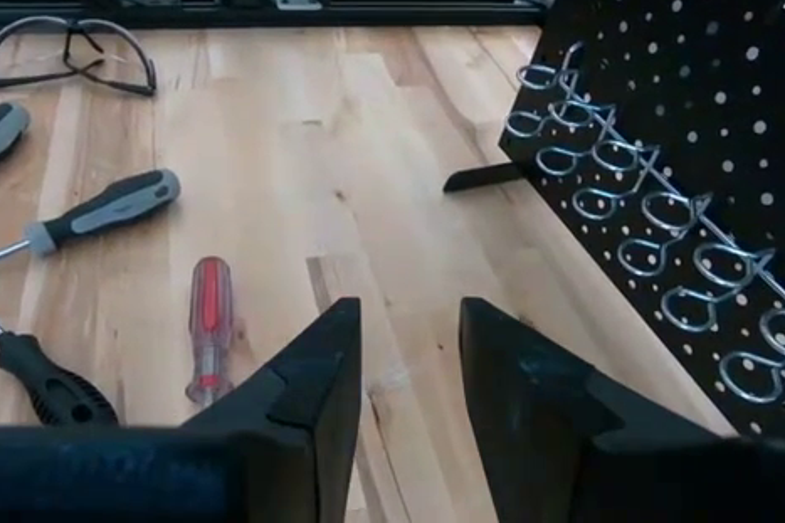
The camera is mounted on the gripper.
The side of the image the red-handled screwdriver at pixel (210, 288) must move toward to reach the black-handled screwdriver at pixel (68, 402) is the left.
Toward the dark handle at pixel (135, 195), the red-handled screwdriver at pixel (210, 288) needs a camera-frame move of 6.3 centimetres left, 5.8 centimetres up and 4.1 centimetres forward.
In image terms, the vertical direction the black-handled screwdriver at pixel (68, 402) must move to reach the red-handled screwdriver at pixel (210, 288) is up.
